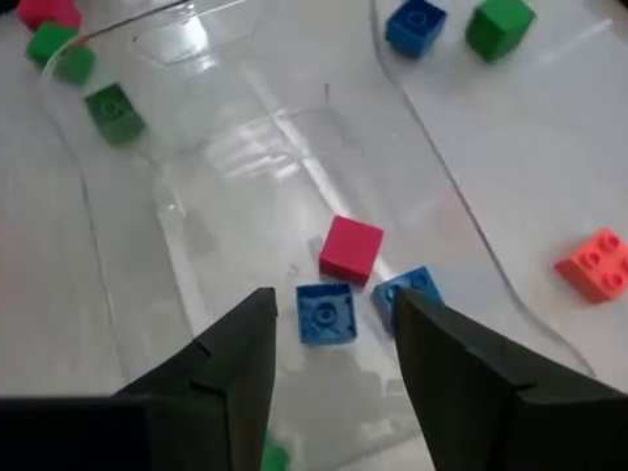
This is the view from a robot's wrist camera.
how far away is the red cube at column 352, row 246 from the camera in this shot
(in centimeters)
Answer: 24 centimeters
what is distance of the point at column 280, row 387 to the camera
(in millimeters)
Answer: 250 millimeters
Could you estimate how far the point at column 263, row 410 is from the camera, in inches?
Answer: 3 inches
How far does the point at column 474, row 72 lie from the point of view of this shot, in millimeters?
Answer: 313 millimeters
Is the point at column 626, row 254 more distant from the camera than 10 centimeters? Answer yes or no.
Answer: yes
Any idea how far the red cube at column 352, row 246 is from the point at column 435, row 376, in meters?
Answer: 0.16 meters
